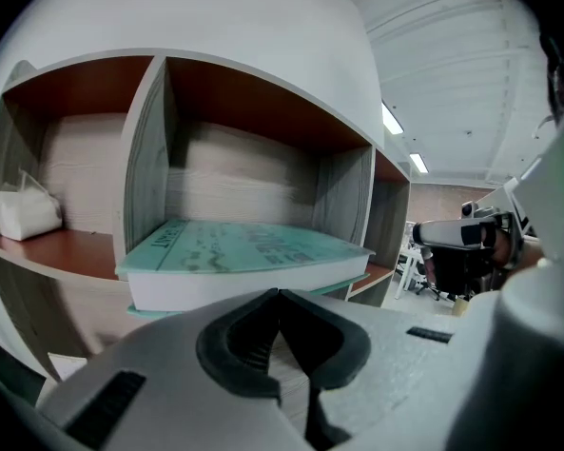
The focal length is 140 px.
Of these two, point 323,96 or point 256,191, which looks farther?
point 323,96

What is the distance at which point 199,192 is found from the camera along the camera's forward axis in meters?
0.210

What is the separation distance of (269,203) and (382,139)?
562mm

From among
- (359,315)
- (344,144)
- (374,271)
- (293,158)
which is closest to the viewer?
(359,315)

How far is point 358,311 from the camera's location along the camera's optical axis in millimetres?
71

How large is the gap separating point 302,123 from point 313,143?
0.224 ft

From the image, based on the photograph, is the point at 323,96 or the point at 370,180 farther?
the point at 323,96

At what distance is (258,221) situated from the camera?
0.887ft

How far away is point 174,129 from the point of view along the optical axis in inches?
6.38

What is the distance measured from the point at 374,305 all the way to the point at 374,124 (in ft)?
2.129

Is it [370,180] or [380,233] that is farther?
[380,233]

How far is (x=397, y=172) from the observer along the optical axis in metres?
0.294

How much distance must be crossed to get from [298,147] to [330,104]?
18.9 cm

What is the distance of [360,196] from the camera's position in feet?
0.749

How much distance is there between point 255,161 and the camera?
9.68 inches

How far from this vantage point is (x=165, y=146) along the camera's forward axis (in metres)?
0.140

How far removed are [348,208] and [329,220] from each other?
0.050m

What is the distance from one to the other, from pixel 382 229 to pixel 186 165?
529 mm

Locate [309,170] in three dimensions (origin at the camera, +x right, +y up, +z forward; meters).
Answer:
(0.063, 0.123, 0.309)

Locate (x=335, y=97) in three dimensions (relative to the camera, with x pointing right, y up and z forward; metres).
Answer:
(0.154, 0.357, 0.308)

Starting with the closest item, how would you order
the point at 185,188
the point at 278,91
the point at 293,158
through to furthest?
the point at 278,91 → the point at 185,188 → the point at 293,158

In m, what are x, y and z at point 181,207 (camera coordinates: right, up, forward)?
(-0.162, 0.028, 0.200)

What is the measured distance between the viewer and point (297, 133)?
21.9cm
